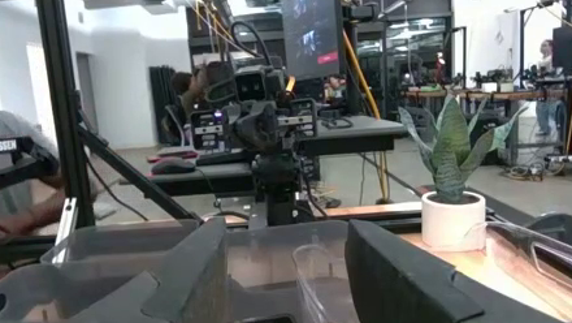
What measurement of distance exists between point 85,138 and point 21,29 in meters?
5.196

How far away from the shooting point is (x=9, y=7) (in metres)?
4.626

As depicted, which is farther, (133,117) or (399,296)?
(133,117)

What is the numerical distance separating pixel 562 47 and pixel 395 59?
152.3 centimetres

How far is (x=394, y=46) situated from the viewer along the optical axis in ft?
15.852

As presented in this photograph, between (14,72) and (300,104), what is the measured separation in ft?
17.326

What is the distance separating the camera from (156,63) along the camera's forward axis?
462.4 cm

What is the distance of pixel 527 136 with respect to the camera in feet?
12.881

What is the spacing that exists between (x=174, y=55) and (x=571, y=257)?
456.8 centimetres

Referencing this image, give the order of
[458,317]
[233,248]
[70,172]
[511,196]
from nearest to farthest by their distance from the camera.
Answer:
[458,317] → [233,248] → [70,172] → [511,196]

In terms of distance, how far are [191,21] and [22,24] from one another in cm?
211.5

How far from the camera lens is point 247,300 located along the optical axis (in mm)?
497

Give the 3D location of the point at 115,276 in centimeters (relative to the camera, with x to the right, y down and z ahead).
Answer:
(-21.6, 14.5, 51.5)

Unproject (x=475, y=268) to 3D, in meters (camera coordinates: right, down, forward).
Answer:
(0.253, 0.144, 0.587)

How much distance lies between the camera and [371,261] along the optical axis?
0.090 m

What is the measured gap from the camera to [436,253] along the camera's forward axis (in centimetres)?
64.0

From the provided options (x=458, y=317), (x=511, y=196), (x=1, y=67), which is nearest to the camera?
(x=458, y=317)

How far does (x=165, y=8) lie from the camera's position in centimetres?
458.9

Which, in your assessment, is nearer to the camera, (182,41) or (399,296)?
(399,296)

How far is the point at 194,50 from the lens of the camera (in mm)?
4634

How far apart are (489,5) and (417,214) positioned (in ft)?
15.907

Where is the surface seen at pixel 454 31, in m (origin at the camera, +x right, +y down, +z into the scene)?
(1.824, -1.414, 4.731)

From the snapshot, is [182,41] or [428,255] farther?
[182,41]
